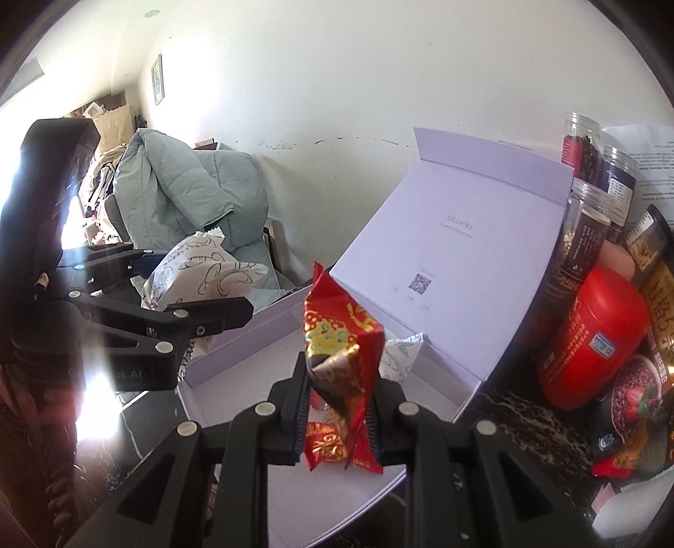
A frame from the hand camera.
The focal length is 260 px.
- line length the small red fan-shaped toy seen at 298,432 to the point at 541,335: not in this picture
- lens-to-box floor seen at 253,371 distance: 29 cm
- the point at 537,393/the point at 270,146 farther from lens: the point at 270,146
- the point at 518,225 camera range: 23 cm
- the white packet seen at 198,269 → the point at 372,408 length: 10 cm
